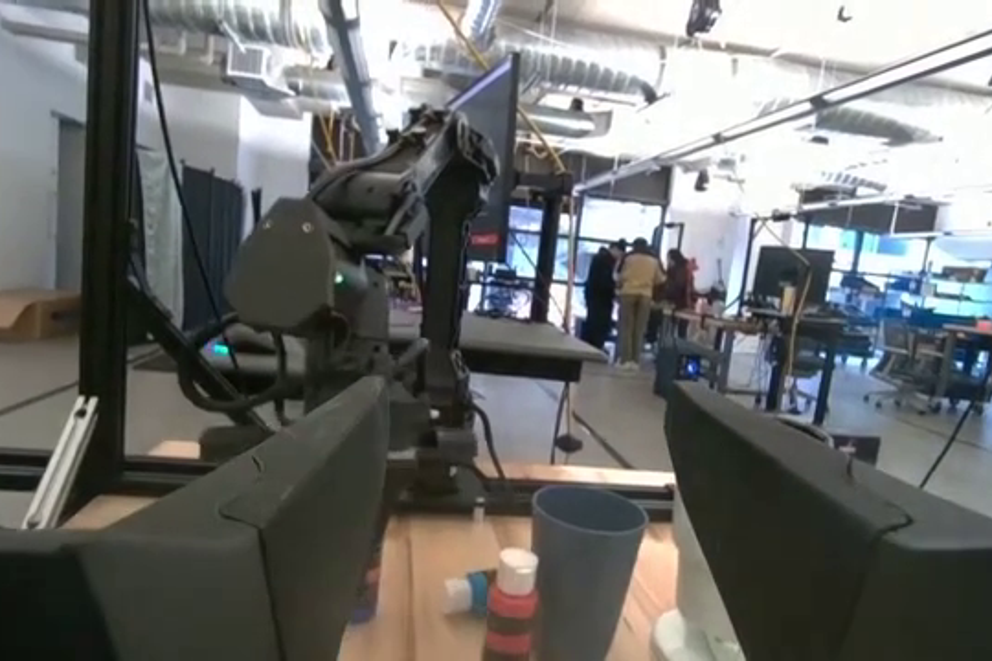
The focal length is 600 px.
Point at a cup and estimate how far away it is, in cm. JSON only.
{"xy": [570, 630], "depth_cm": 42.2}
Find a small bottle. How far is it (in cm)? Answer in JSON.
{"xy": [513, 590], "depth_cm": 39.8}
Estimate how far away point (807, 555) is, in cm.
6.9
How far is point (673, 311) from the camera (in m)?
4.95
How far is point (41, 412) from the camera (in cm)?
319.0
